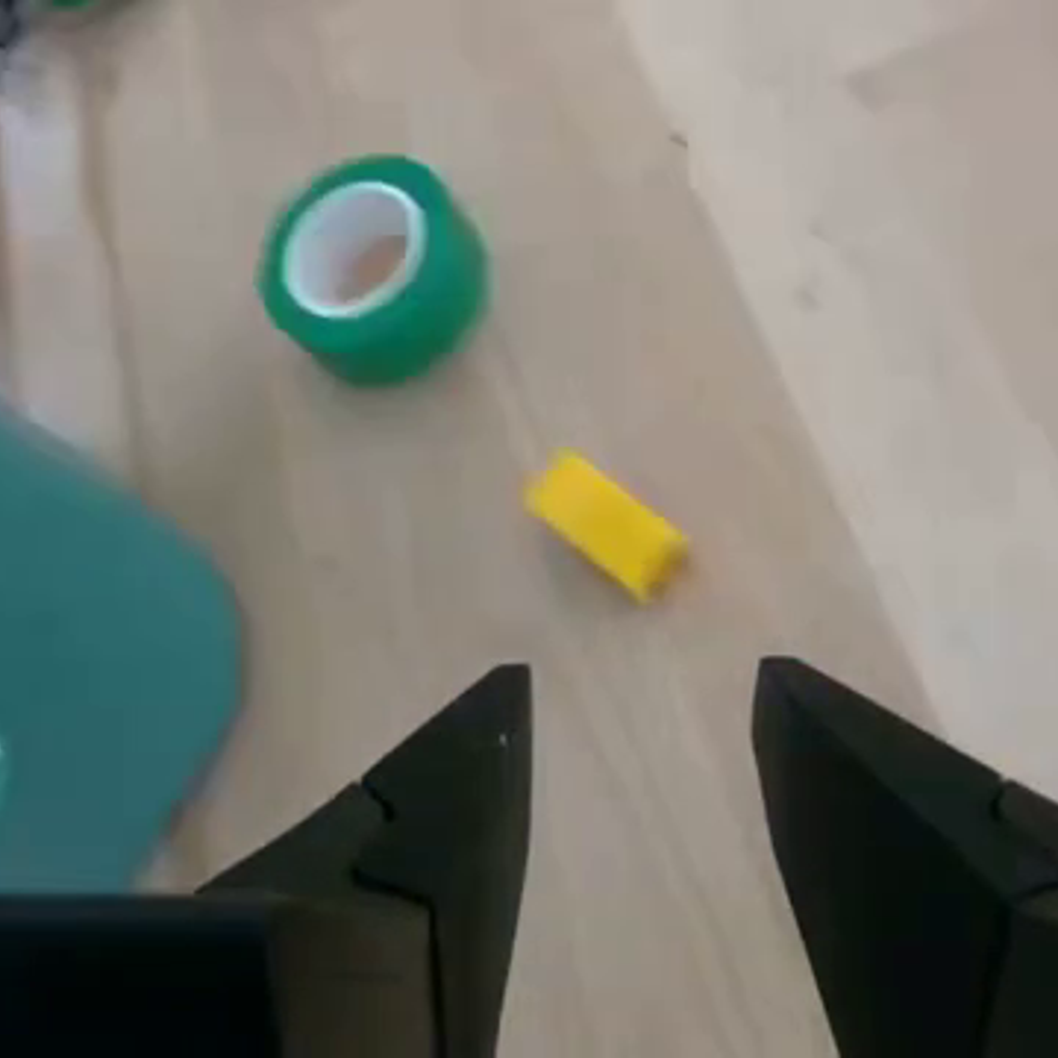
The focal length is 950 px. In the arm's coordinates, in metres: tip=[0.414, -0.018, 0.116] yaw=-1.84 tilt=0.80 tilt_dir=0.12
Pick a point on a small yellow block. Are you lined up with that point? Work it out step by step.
Small yellow block: at (606, 527)
Spot straight below the gripper: (787, 792)
Gap right in the picture ≈ -0.033 m
Gap up in the picture ≈ 0.058 m
Picture right, in the arm's axes = (cos(yaw), sin(yaw)) = (cos(-1.84), sin(-1.84)) = (-0.266, -0.964)
Picture up, in the arm's axes = (-sin(yaw), cos(yaw)) = (0.964, -0.266)
Move = gap right * picture right + gap up * picture up = -0.033 * (-0.266, -0.964) + 0.058 * (0.964, -0.266) = (0.065, 0.016) m
Target = tip + move = (0.414, -0.018) + (0.065, 0.016) = (0.479, -0.002) m
Length of the move = sqrt(0.065^2 + 0.016^2) = 0.067 m
Lined up (within 0.02 m)? 0.067 >= 0.02, so no
